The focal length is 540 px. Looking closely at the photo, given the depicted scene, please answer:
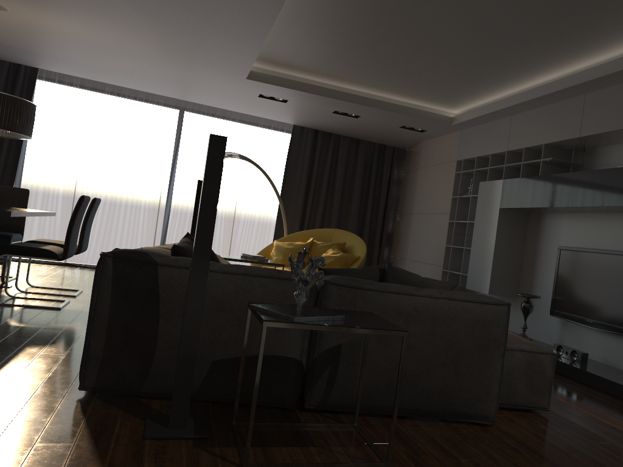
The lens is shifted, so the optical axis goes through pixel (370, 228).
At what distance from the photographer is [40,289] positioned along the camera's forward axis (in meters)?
5.23

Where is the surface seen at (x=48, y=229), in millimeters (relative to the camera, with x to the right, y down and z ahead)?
(-4370, 19, 7264)

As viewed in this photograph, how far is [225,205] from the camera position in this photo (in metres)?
8.26

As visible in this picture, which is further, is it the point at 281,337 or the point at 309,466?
the point at 281,337

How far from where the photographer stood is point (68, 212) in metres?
7.33

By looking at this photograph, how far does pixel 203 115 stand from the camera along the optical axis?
8.01 m

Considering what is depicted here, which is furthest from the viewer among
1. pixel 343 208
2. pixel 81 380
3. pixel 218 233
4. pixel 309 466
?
pixel 343 208

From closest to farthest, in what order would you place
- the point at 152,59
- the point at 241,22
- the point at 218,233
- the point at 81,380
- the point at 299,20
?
the point at 81,380 → the point at 241,22 → the point at 299,20 → the point at 152,59 → the point at 218,233

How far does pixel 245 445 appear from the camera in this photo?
7.28 ft

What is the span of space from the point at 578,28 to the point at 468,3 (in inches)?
34.1

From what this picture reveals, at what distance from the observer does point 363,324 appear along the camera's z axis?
2.22 m

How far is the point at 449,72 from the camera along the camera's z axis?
5373 millimetres

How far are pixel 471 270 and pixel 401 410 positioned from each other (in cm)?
367

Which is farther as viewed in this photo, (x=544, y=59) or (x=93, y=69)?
(x=93, y=69)

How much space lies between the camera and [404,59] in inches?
203

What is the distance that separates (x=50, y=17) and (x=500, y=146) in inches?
182

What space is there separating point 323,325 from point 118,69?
18.0 feet

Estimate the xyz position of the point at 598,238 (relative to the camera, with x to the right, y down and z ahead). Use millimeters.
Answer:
(2131, 98, 4989)

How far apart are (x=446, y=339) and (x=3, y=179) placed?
22.0 feet

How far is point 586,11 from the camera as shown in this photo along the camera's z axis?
3711mm

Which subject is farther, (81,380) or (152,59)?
(152,59)

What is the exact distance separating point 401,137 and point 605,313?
429 cm

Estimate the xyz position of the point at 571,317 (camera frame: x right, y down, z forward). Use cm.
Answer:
(187, 83, 499)
